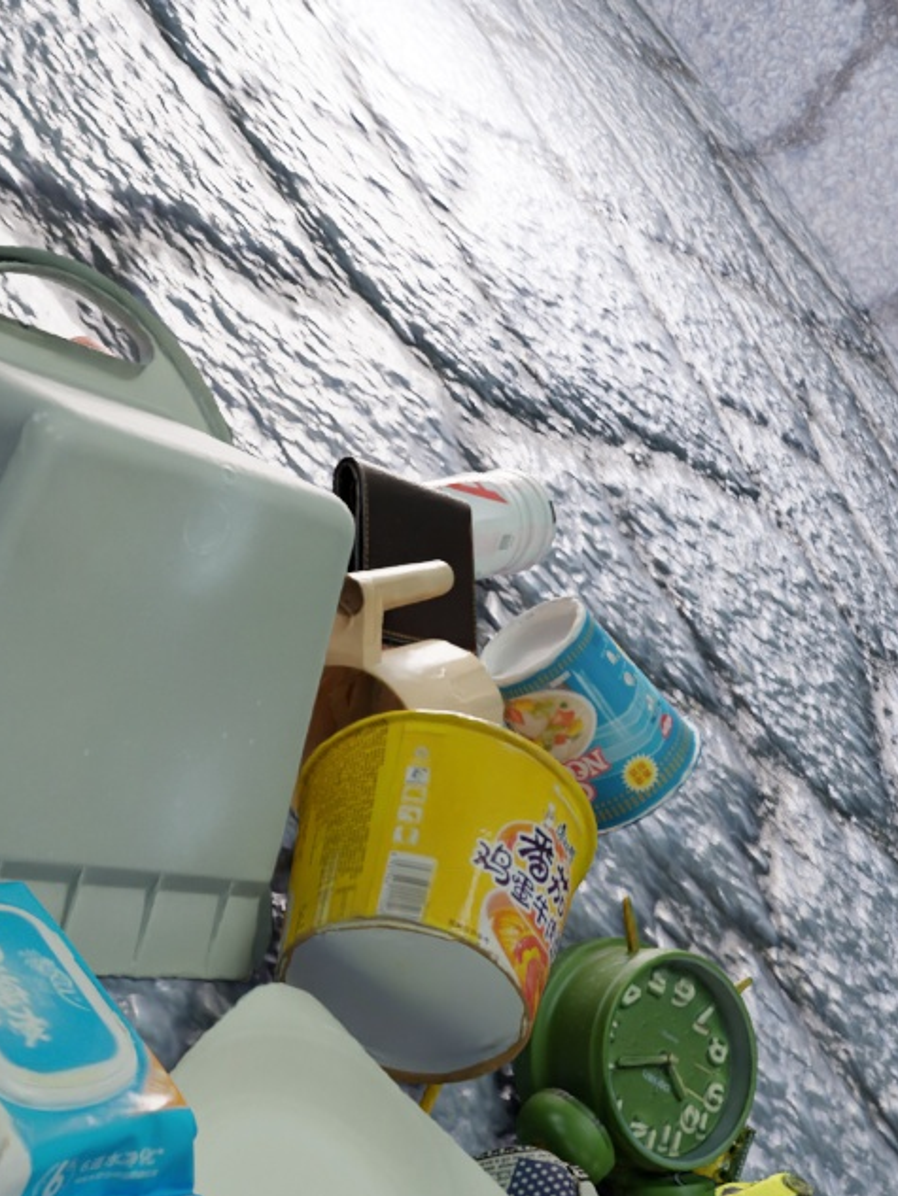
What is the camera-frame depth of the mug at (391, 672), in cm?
84.8
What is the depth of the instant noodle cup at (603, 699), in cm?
97.4
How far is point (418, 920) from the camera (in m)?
0.693
